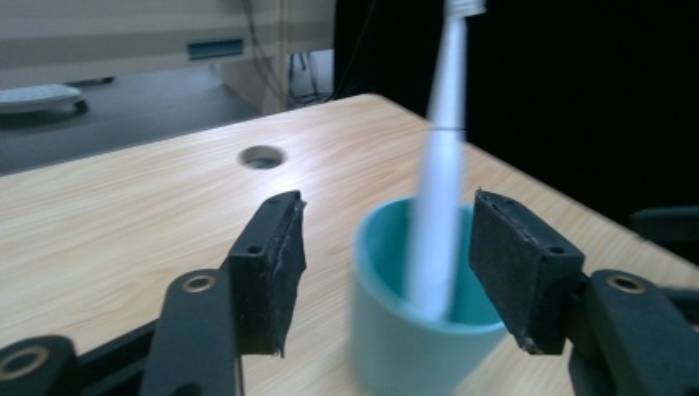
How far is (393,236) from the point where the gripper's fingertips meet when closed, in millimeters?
101

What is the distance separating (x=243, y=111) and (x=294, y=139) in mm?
1363

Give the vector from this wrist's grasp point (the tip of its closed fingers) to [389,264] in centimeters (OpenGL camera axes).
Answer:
(1.5, -3.3, -10.5)

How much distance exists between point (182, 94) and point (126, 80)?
0.339 metres

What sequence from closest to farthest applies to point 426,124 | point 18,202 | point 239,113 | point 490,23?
point 18,202 → point 426,124 → point 490,23 → point 239,113

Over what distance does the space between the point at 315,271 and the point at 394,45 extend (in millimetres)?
1030

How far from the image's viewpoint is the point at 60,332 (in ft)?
0.721

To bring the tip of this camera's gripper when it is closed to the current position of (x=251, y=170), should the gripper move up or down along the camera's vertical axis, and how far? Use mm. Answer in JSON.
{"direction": "up", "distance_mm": 36}

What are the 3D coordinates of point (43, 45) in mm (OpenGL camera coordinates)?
(-845, 422, -981)

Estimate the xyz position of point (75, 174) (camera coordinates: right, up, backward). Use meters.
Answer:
(-0.260, 0.023, -0.336)

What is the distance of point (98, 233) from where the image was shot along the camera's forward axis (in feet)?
0.931

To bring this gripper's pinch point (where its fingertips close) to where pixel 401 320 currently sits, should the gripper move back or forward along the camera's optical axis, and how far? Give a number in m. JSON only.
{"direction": "forward", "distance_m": 0.041}

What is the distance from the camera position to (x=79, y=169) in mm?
343

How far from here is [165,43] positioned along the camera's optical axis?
3.814ft

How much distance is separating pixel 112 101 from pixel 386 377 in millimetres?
1863

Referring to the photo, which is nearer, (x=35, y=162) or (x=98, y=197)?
(x=98, y=197)

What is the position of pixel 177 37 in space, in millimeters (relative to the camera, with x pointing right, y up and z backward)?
(-570, 532, -1173)

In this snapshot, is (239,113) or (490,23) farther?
(239,113)

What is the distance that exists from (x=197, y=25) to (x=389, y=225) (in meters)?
1.271

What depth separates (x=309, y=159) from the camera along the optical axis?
1.330 ft

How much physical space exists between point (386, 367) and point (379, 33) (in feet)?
3.801

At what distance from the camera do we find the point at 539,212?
37.9cm

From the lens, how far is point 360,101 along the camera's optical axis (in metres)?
0.548

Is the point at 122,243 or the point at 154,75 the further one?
the point at 154,75

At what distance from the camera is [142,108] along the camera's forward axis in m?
1.593

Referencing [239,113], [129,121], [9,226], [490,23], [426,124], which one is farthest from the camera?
[239,113]

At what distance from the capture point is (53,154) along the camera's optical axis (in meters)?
1.264
